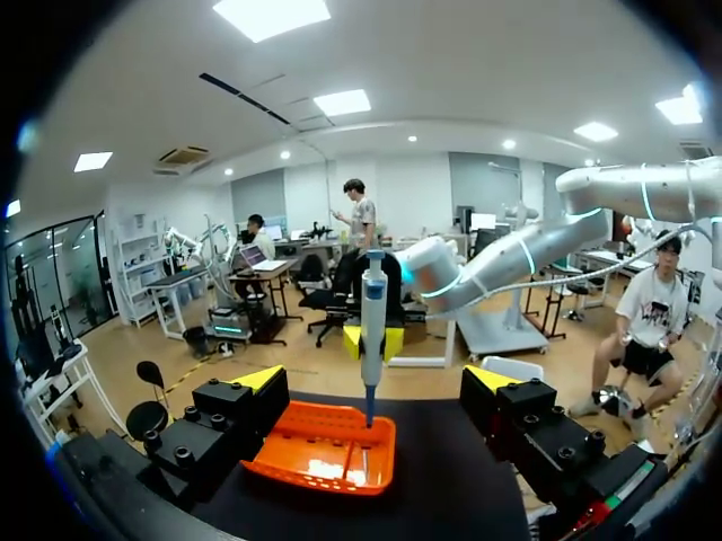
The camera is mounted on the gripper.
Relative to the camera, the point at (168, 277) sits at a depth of 2.34 meters.
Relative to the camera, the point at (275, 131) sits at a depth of 2.87 meters.
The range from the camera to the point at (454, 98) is 2.15 meters.
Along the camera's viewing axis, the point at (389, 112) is 2.68 meters out.
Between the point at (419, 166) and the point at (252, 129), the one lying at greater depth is the point at (419, 166).
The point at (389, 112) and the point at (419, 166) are 2.03 meters apart.
